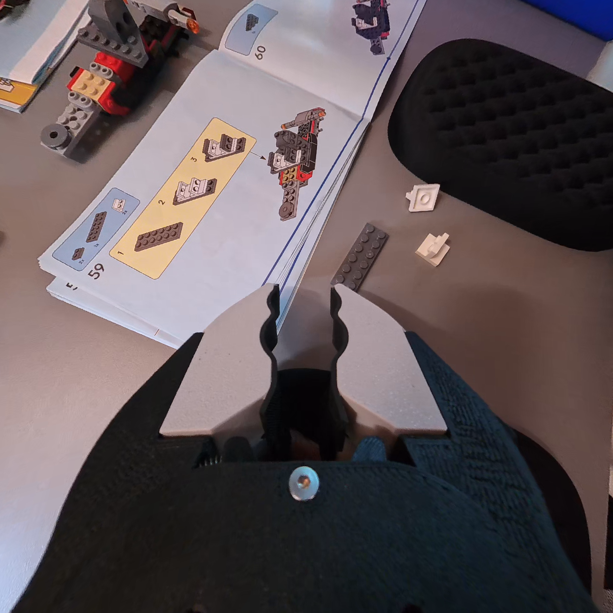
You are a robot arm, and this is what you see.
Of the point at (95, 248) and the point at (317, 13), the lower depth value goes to the point at (95, 248).
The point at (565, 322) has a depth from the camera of 161 millimetres.
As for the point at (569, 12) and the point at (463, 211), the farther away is the point at (569, 12).
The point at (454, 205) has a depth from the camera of 177 millimetres.
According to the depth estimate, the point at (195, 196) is 167 millimetres from the camera.
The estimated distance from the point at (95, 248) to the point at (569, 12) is 418 millimetres.
